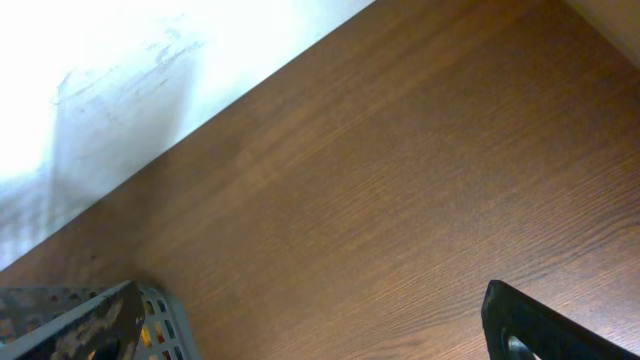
What is the lateral distance, with direction, from the gripper tips to the basket @ [161, 325]? Report lengths in centimeters.
Answer:
Left by 21.0 centimetres
